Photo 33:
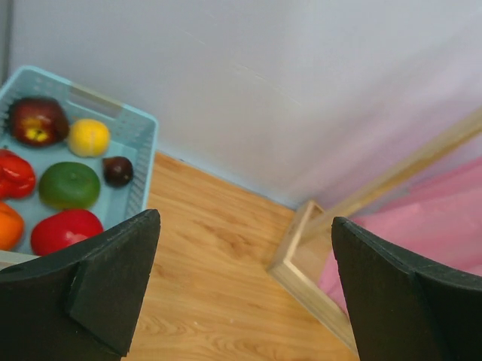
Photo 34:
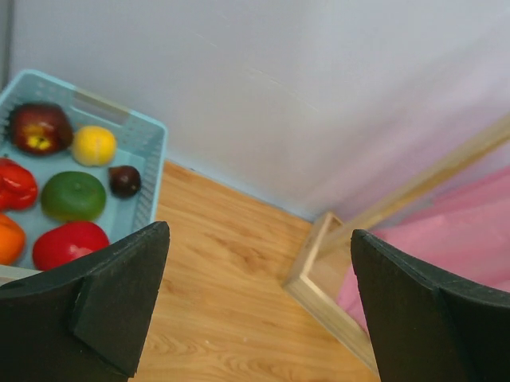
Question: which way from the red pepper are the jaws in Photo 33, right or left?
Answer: right

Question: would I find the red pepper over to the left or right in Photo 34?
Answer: left

